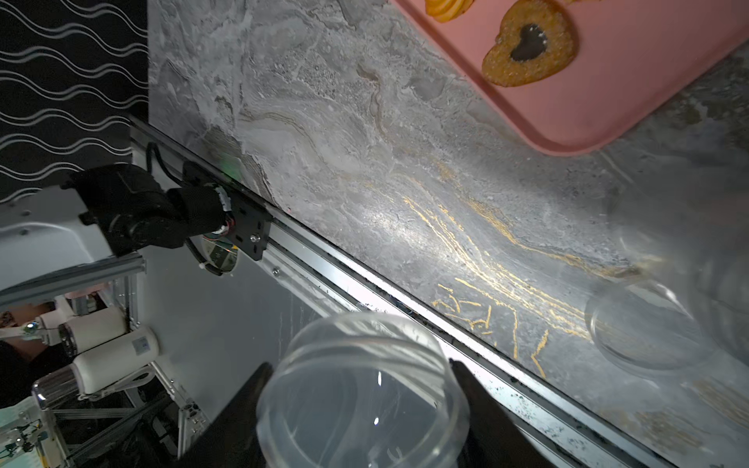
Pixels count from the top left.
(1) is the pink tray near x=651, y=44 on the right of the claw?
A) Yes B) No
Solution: A
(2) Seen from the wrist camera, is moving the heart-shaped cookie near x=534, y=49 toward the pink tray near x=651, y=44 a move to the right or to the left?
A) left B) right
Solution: B
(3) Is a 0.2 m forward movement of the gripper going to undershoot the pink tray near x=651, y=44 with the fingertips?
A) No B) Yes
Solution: A
